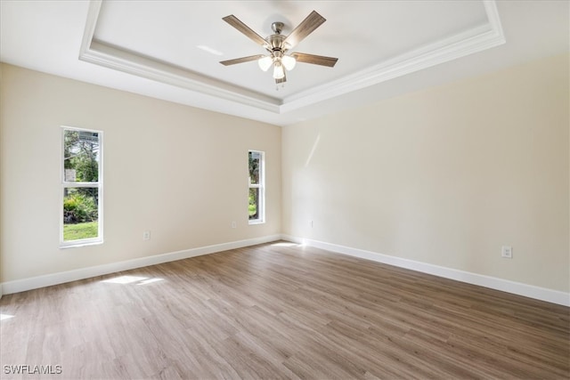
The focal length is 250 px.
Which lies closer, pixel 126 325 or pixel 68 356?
pixel 68 356

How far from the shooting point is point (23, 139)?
117 inches

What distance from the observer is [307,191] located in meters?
5.34

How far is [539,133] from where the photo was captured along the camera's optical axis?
2793 mm

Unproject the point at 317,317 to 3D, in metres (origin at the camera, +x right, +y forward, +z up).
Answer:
(0.31, 2.43, -1.23)

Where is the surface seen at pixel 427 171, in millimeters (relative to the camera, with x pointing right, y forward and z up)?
(2064, 3643, 270)

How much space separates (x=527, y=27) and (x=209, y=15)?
286 cm

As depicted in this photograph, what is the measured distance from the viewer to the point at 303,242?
5.40m

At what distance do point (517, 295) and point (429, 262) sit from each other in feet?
3.12

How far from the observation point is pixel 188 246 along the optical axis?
4.42 meters

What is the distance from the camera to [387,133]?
405 centimetres

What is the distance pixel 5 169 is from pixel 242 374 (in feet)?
11.4

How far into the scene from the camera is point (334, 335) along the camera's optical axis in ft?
6.98

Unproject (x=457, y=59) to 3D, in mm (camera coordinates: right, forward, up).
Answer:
(1884, 2758, 1431)

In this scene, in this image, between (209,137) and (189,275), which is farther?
(209,137)

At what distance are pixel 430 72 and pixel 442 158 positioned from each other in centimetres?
116

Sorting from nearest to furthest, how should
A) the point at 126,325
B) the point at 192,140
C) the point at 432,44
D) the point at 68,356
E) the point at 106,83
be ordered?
the point at 68,356 < the point at 126,325 < the point at 432,44 < the point at 106,83 < the point at 192,140

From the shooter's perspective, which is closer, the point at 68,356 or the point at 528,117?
the point at 68,356

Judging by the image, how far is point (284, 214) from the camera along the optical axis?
5.87m

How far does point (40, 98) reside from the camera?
3086 mm

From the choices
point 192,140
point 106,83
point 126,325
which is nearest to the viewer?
point 126,325

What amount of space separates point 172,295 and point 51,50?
2.91m

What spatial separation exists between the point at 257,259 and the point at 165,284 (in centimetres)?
153
